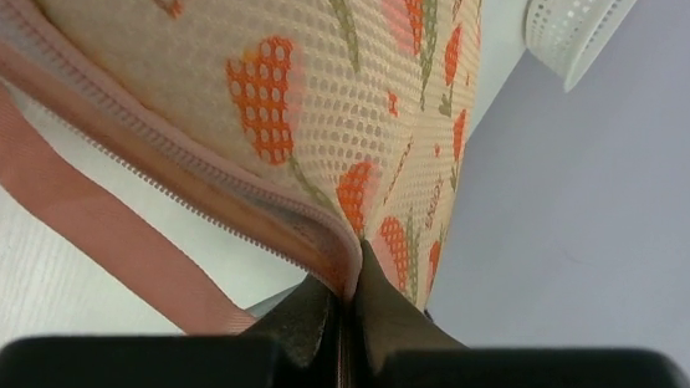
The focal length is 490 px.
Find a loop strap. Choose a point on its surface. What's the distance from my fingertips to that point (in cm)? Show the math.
Where the fingertips would meet: pixel (344, 251), depth ≈ 14.9 cm
Loop strap: pixel (59, 200), depth ≈ 18.7 cm
Forward = object depth - fingertip depth = 18.7 - 14.9 = 3.8 cm
Right of the fingertips ≈ -11.1 cm
Down from the fingertips ≈ -1.4 cm
Total distance = √(forward² + right² + down²) = √(3.8² + (-11.1)² + (-1.4)²) = 11.8 cm
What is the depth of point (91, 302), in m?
0.251
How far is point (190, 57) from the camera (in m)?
0.086
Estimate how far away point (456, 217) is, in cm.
87.2
